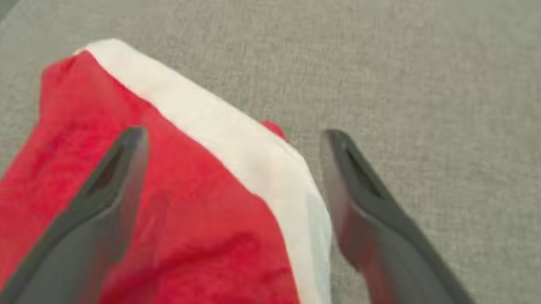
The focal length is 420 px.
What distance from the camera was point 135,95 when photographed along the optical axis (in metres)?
0.162

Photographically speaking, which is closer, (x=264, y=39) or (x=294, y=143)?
(x=294, y=143)

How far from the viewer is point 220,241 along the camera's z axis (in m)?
0.120

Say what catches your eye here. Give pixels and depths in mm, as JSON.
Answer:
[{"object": "red garment", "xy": [204, 268], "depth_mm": 120}]

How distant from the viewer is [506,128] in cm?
19.4

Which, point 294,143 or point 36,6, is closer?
point 294,143

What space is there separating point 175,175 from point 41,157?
44mm

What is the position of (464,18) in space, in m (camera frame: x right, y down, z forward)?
(0.105, -0.073, 0.232)

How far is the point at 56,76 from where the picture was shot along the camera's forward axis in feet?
0.531

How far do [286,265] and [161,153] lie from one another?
0.052m

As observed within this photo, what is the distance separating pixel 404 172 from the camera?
0.181m

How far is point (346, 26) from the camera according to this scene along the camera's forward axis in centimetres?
22.5

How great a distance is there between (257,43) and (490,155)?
0.120 metres

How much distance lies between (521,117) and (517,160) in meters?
0.024

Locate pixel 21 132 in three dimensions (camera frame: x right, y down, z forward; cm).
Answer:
(-12.2, -0.9, 19.2)

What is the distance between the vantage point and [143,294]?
11.5 centimetres

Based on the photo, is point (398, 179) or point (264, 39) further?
point (264, 39)

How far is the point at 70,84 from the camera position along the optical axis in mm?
149
